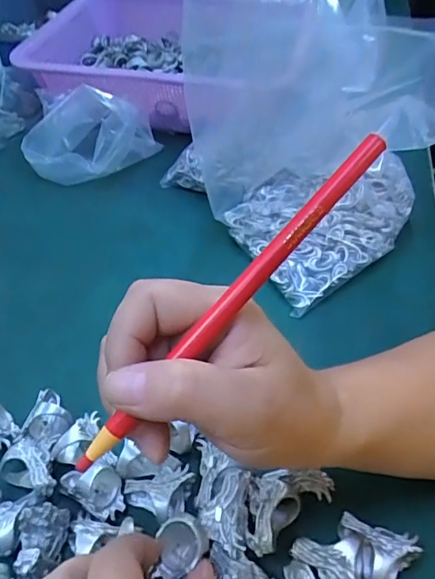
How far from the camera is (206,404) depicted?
0.17 meters

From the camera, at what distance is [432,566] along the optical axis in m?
0.26

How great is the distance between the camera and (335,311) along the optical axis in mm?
374

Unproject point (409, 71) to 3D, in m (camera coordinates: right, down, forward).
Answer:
(0.125, -0.142, 0.312)

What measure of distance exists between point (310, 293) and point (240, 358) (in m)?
0.20

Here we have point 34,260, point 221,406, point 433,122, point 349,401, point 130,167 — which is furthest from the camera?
point 130,167

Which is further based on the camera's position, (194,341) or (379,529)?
(379,529)

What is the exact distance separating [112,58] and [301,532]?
0.56 m

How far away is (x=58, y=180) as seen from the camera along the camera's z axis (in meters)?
0.49

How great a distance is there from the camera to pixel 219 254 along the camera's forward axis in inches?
16.68

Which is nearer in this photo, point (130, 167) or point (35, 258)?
point (35, 258)

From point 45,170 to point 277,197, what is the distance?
23.4cm

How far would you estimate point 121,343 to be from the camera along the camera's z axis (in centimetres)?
18.2

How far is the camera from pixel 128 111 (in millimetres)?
461

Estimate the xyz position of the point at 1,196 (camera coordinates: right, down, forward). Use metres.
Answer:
(-0.219, -0.094, 0.487)

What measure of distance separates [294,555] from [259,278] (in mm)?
161

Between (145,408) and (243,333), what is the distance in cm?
4.8

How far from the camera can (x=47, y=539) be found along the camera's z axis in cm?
25.6

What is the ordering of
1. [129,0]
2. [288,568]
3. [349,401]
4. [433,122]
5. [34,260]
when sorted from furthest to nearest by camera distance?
[129,0]
[34,260]
[433,122]
[288,568]
[349,401]

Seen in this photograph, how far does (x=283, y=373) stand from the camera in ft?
0.62

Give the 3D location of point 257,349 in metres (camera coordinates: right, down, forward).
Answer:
(0.016, 0.023, 0.191)

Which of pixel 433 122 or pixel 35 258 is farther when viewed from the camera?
pixel 35 258

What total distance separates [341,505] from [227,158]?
308 mm
